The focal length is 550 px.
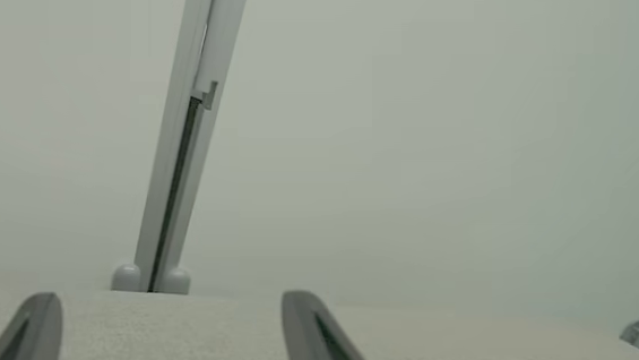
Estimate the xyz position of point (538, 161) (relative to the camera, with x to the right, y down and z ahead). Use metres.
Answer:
(0.336, -0.023, 0.982)

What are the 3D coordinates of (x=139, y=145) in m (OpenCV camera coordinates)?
(-0.222, -0.046, 0.688)

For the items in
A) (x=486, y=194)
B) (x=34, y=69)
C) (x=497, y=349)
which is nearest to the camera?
(x=497, y=349)

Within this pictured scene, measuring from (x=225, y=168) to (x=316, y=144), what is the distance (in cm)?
13.0

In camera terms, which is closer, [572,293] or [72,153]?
[72,153]

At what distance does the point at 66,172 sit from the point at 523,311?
0.850m

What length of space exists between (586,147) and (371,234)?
1.255ft

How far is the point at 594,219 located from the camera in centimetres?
108.1

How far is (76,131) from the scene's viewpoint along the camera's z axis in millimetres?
646

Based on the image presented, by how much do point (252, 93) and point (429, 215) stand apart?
1.169ft

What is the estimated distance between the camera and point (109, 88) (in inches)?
25.58

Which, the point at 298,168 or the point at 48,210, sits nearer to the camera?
the point at 48,210

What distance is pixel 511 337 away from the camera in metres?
0.570

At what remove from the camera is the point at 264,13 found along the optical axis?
2.327 feet

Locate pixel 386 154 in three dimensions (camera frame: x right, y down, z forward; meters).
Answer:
(0.092, -0.033, 0.852)

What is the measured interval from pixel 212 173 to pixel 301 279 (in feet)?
0.755

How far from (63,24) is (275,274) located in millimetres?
452

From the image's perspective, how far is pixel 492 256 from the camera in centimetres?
101.6

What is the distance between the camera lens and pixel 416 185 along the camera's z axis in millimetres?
894

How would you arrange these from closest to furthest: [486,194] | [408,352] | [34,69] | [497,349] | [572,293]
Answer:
[408,352] < [497,349] < [34,69] < [486,194] < [572,293]

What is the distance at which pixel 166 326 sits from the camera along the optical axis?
0.378 metres

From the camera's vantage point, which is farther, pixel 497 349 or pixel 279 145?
pixel 279 145

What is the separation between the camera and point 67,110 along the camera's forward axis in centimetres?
63.4
